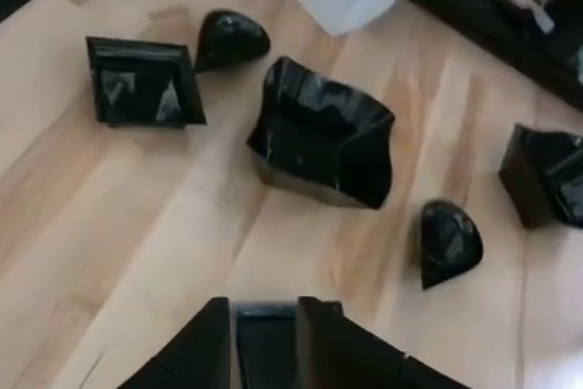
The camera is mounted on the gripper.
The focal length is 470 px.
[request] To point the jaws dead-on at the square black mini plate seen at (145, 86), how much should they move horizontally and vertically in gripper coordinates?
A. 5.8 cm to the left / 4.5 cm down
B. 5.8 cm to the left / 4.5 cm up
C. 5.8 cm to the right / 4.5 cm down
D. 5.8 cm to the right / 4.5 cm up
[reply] B
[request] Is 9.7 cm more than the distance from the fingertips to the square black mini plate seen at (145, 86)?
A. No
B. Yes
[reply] A
